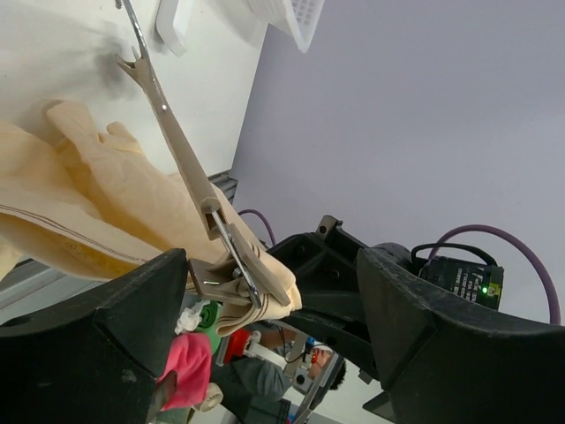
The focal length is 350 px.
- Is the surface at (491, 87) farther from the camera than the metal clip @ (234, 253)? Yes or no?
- yes
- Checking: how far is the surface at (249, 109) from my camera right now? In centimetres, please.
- From the lens, the surface at (249, 109) is about 77.4 centimetres away.
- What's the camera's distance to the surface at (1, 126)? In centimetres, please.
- In camera coordinates, the surface at (1, 126) has a depth of 22.8 centimetres.
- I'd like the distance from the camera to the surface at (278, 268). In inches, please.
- In this image, the depth of the surface at (278, 268) is roughly 7.2 inches.
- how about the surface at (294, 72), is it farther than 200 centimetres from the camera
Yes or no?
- no
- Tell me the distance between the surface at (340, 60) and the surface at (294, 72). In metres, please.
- A string stretched from the surface at (340, 60) to the surface at (294, 72) would measure 0.099 metres.
